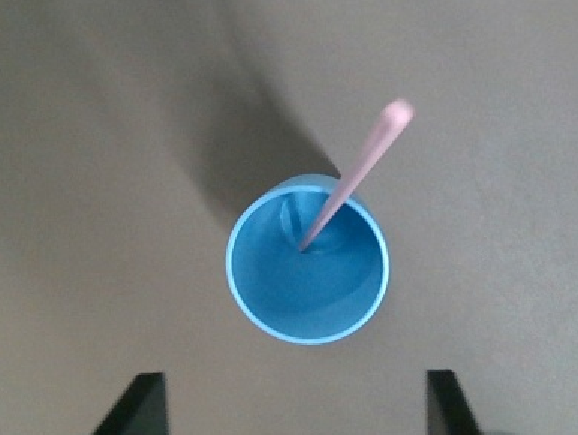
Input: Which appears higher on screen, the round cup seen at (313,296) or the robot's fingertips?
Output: In the image, the round cup seen at (313,296) appears higher than the robot's fingertips.
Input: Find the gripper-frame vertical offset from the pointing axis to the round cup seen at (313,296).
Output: It's 2.5 cm down.
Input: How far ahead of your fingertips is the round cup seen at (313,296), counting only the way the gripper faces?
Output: Close to 16.3 cm.
